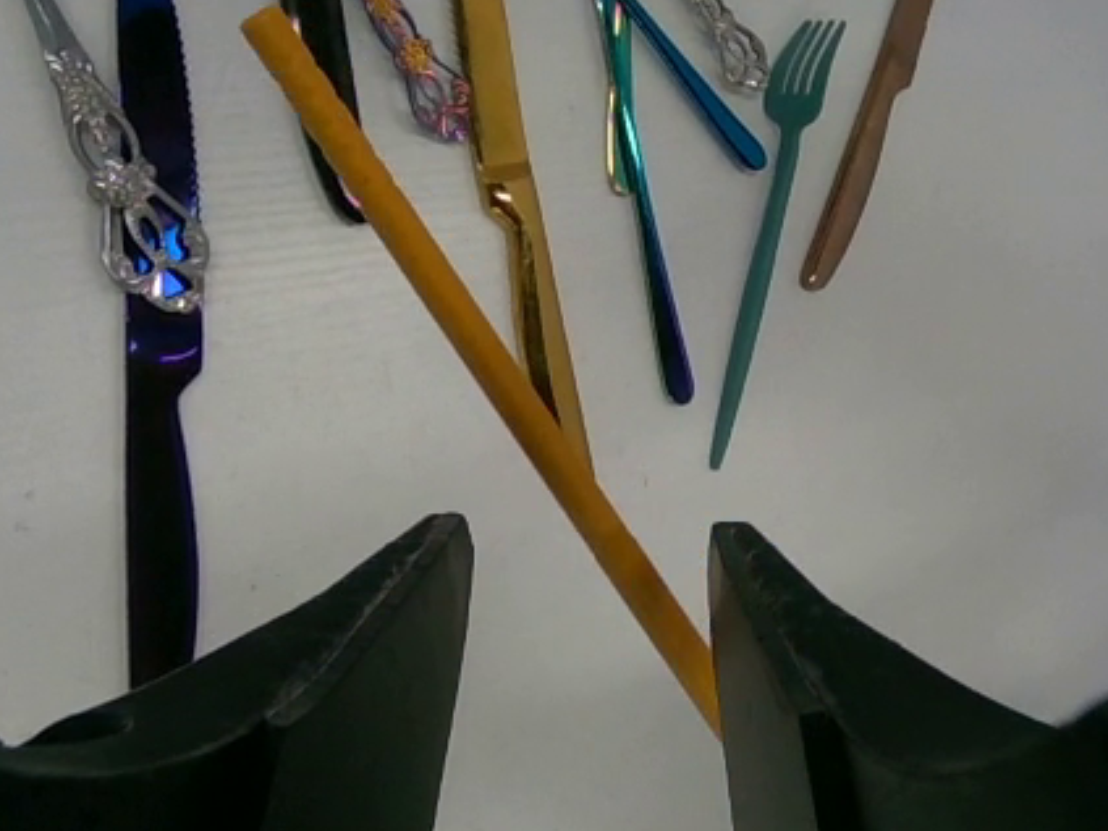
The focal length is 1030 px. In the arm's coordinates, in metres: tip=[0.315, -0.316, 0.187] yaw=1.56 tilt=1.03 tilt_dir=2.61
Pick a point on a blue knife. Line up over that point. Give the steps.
Blue knife: pixel (153, 381)
Spot straight below the gripper: (588, 539)
Gap right in the image ~ -0.017 m
Gap up in the image ~ 0.022 m
Image right, in the arm's axes = (cos(yaw), sin(yaw)) = (cos(1.56), sin(1.56)) = (0.011, 1.000)
Image up, in the arm's axes = (-sin(yaw), cos(yaw)) = (-1.000, 0.011)
Move = gap right * image right + gap up * image up = -0.017 * (0.011, 1.000) + 0.022 * (-1.000, 0.011) = (-0.022, -0.017) m
Goal = tip + move = (0.315, -0.316) + (-0.022, -0.017) = (0.293, -0.333) m
Distance to move = sqrt((-0.022)**2 + (-0.017)**2) = 0.028 m
Lined up to begin with (within 0.02 m)? 0.028 >= 0.02, so no
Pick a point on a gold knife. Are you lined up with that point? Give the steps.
Gold knife: pixel (501, 171)
Spot straight below the gripper: (588, 539)
Gap right in the image ~ 0.082 m, ignoring height (the point only appears left of the landing spot because of the viewpoint)
Gap up in the image ~ 0.086 m
Image right, in the arm's axes = (cos(yaw), sin(yaw)) = (cos(1.56), sin(1.56)) = (0.011, 1.000)
Image up, in the arm's axes = (-sin(yaw), cos(yaw)) = (-1.000, 0.011)
Move = gap right * image right + gap up * image up = 0.082 * (0.011, 1.000) + 0.086 * (-1.000, 0.011) = (-0.085, 0.083) m
Goal = tip + move = (0.315, -0.316) + (-0.085, 0.083) = (0.230, -0.233) m
Distance to move = sqrt((-0.085)**2 + 0.083**2) = 0.119 m
Lined up (within 0.02 m)? 0.119 >= 0.02, so no
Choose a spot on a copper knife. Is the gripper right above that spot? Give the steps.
Copper knife: pixel (886, 79)
Spot straight below the gripper: (588, 539)
Gap right in the image ~ 0.261 m
Gap up in the image ~ 0.145 m
Image right, in the arm's axes = (cos(yaw), sin(yaw)) = (cos(1.56), sin(1.56)) = (0.011, 1.000)
Image up, in the arm's axes = (-sin(yaw), cos(yaw)) = (-1.000, 0.011)
Move = gap right * image right + gap up * image up = 0.261 * (0.011, 1.000) + 0.145 * (-1.000, 0.011) = (-0.142, 0.263) m
Goal = tip + move = (0.315, -0.316) + (-0.142, 0.263) = (0.173, -0.053) m
Distance to move = sqrt((-0.142)**2 + 0.263**2) = 0.299 m
Lined up (within 0.02 m)? 0.299 >= 0.02, so no
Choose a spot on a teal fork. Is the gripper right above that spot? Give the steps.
Teal fork: pixel (763, 250)
Spot straight below the gripper: (588, 539)
Gap right in the image ~ 0.195 m
Gap up in the image ~ 0.071 m
Image right, in the arm's axes = (cos(yaw), sin(yaw)) = (cos(1.56), sin(1.56)) = (0.011, 1.000)
Image up, in the arm's axes = (-sin(yaw), cos(yaw)) = (-1.000, 0.011)
Move = gap right * image right + gap up * image up = 0.195 * (0.011, 1.000) + 0.071 * (-1.000, 0.011) = (-0.069, 0.196) m
Goal = tip + move = (0.315, -0.316) + (-0.069, 0.196) = (0.246, -0.120) m
Distance to move = sqrt((-0.069)**2 + 0.196**2) = 0.208 m
Lined up (within 0.02 m)? 0.208 >= 0.02, so no
